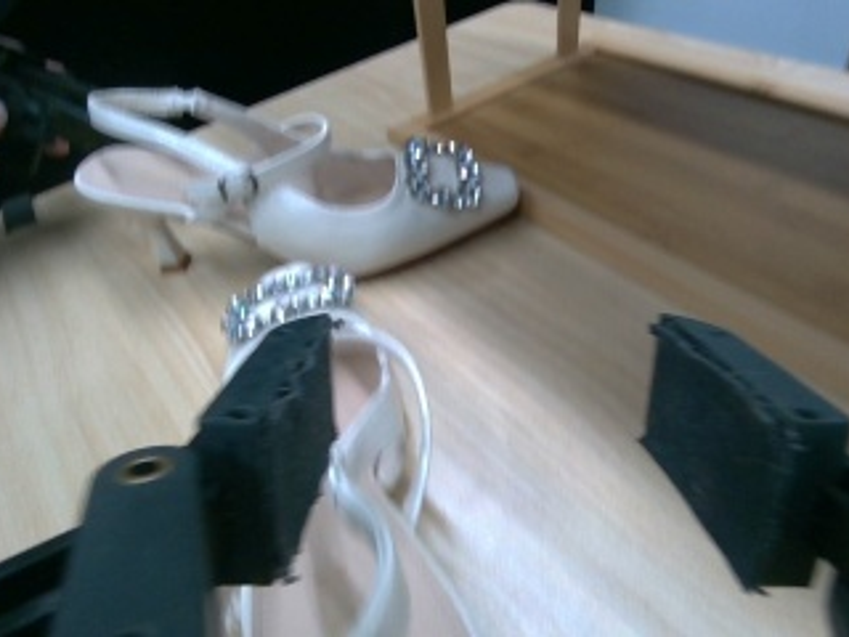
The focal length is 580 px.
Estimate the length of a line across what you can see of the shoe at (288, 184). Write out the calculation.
True size ≈ 21.6 cm
Edge pixels: (106, 148), (486, 224)
Size in pixels = √((486 - 106)² + (224 - 148)²) = 388 px
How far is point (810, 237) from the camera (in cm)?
29.5
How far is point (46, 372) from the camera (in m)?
0.293
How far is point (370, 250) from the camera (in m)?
0.298
